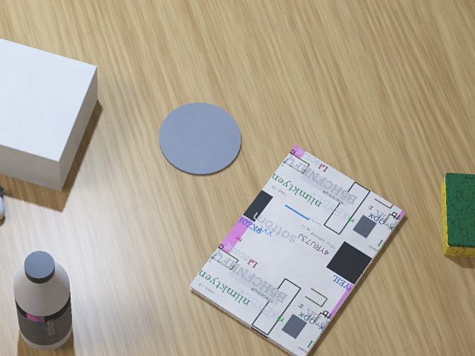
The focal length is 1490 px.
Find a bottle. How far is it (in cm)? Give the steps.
Location: (43, 302)
Endpoints: (16, 302), (70, 298)
Size in pixels = √((70 - 16)² + (302 - 298)²) = 54 px
True size ≈ 5.5 cm
Depth = focal length · true size / size in pixels = 1490 · 5.5 / 54 = 151.8 cm
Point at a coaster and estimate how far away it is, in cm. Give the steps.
Location: (200, 139)
Endpoints: (159, 139), (240, 139)
Size in pixels = 240 - 159 = 81 px
True size ≈ 9.5 cm
Depth = focal length · true size / size in pixels = 1490 · 9.5 / 81 = 174.8 cm
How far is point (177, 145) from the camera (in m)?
1.723
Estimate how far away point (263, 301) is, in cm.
163.4
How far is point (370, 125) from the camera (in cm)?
176.0
